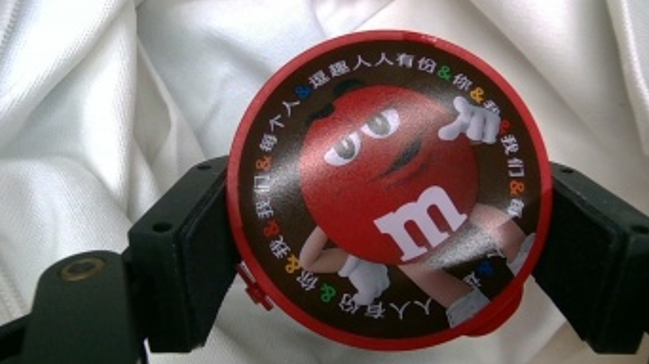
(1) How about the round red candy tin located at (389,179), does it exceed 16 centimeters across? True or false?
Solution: False.
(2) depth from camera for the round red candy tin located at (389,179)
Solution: 8.6 centimeters.
